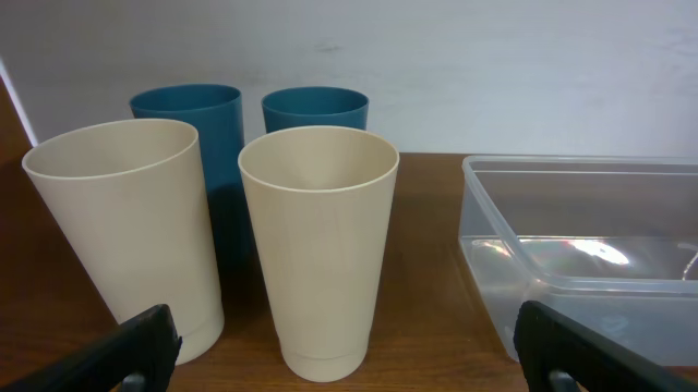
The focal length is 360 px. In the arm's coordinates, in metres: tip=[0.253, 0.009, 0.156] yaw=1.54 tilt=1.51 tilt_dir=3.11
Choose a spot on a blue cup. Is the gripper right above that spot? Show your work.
Blue cup: pixel (212, 113)
Where the gripper would land: below the image
Gap right in the image ≈ -0.109 m
Gap up in the image ≈ 0.207 m
Image right, in the arm's axes = (cos(yaw), sin(yaw)) = (cos(1.54), sin(1.54)) = (0.031, 1.000)
Image up, in the arm's axes = (-sin(yaw), cos(yaw)) = (-1.000, 0.031)
Move = gap right × image right + gap up × image up = -0.109 × (0.031, 1.000) + 0.207 × (-1.000, 0.031) = (-0.210, -0.103) m
Target = tip + move = (0.253, 0.009) + (-0.210, -0.103) = (0.043, -0.094) m
Distance to move = √((-0.210)² + (-0.103)²) = 0.234 m
Lined up (within 0.02 m)? 0.234 ≥ 0.02, so no
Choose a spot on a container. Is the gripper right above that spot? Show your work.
Container: pixel (580, 223)
Where the gripper would land: below the image
Gap right in the image ≈ 0.271 m
Gap up in the image ≈ 0.274 m
Image right, in the arm's axes = (cos(yaw), sin(yaw)) = (cos(1.54), sin(1.54)) = (0.031, 1.000)
Image up, in the arm's axes = (-sin(yaw), cos(yaw)) = (-1.000, 0.031)
Move = gap right × image right + gap up × image up = 0.271 × (0.031, 1.000) + 0.274 × (-1.000, 0.031) = (-0.266, 0.279) m
Target = tip + move = (0.253, 0.009) + (-0.266, 0.279) = (-0.013, 0.288) m
Distance to move = √((-0.266)² + 0.279²) = 0.385 m
Lined up (within 0.02 m)? 0.385 ≥ 0.02, so no
